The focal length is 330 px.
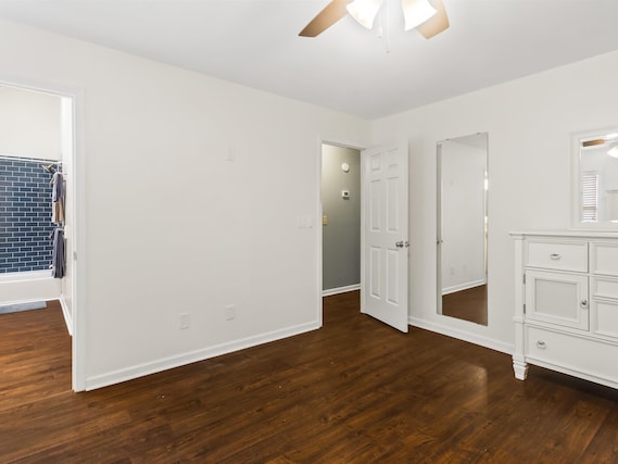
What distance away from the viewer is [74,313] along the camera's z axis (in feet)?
7.50

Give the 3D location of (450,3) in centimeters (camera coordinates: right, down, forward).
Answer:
(78, -126, 187)

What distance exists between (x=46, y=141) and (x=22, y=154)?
343mm

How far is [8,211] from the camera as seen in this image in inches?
179

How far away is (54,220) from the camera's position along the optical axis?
162 inches

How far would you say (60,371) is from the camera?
8.51 feet

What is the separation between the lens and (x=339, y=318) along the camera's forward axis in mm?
4011

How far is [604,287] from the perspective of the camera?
2.22 metres

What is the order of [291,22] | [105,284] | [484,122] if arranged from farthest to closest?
1. [484,122]
2. [105,284]
3. [291,22]

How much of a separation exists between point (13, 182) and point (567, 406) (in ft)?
21.2

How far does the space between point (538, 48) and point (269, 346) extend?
10.5 ft

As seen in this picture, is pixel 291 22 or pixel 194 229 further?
pixel 194 229

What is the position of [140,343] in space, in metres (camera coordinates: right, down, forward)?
(-1.29, 0.86, 2.54)

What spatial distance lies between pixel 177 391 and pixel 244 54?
2.46 meters

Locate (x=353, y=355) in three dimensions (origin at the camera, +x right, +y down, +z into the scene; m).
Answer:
(0.39, 1.09, 2.95)

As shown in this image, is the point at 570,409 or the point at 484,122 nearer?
the point at 570,409

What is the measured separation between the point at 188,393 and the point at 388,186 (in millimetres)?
2754

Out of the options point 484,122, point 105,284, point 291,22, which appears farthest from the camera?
point 484,122

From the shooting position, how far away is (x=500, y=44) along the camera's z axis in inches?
91.4

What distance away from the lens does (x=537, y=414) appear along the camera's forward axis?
2.08m

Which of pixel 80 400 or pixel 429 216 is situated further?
pixel 429 216

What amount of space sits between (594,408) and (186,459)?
8.12ft

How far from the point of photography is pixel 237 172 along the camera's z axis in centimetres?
304
